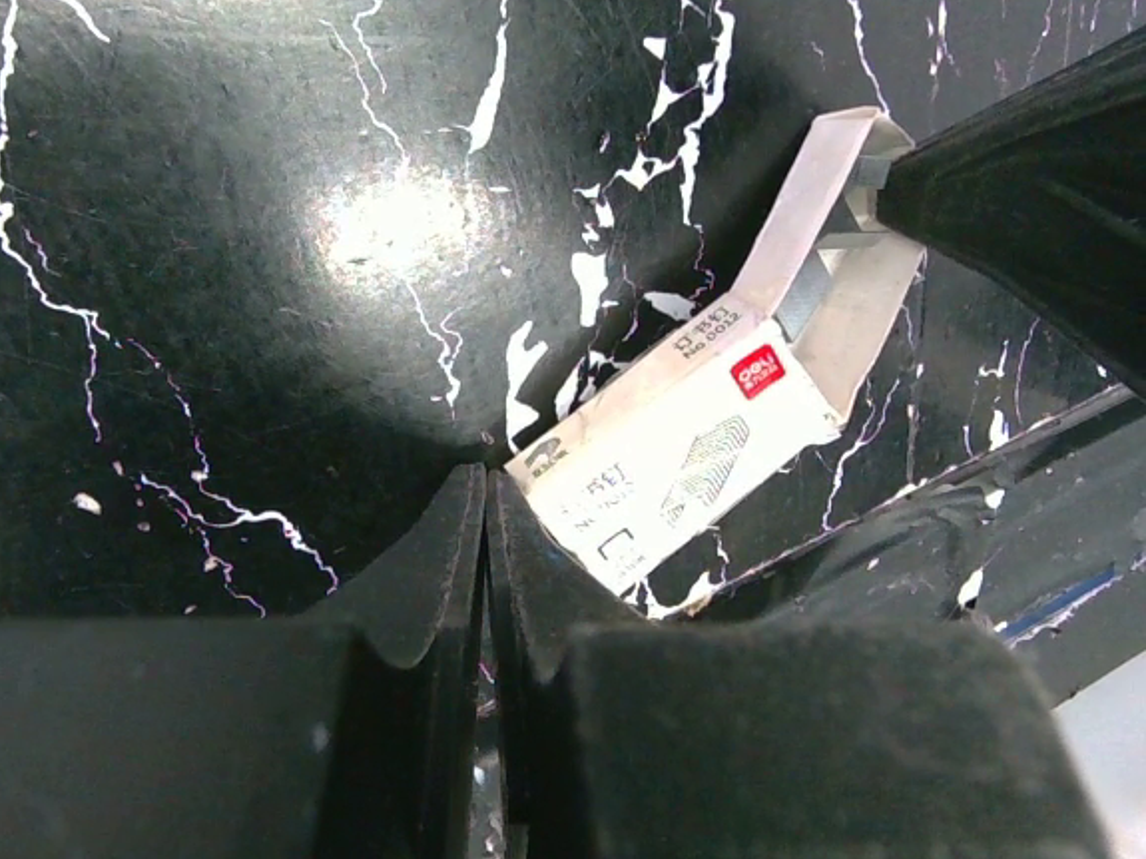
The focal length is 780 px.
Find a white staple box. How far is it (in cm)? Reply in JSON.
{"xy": [754, 383], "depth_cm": 14.0}
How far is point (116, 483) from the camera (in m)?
0.124
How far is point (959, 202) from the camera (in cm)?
13.9
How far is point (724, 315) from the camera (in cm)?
14.3
